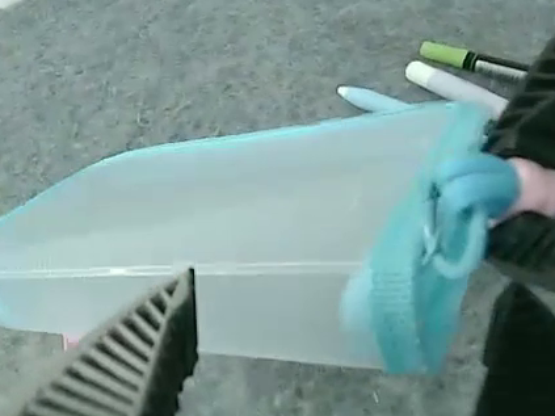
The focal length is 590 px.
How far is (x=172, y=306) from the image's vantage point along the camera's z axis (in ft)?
0.35

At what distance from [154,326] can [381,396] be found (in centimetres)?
14.9

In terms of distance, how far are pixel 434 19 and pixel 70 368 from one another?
0.30 m

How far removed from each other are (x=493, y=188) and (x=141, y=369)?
0.235 ft

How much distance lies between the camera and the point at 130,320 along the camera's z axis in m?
0.10

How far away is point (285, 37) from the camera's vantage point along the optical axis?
1.164ft

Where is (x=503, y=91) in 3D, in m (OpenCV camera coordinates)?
(0.109, -0.057, 0.289)

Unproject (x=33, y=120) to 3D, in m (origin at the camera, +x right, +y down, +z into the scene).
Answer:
(-0.155, -0.056, 0.370)

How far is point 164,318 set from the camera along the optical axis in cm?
10.5

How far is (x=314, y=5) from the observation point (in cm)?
36.1

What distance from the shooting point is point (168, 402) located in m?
0.10

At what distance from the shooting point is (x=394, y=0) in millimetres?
345

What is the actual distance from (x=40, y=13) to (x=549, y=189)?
1.330ft

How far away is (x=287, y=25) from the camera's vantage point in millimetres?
359

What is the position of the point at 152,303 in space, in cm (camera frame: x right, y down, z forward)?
(-2.3, 1.8, 10.9)

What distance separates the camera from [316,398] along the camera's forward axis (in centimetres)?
23.4
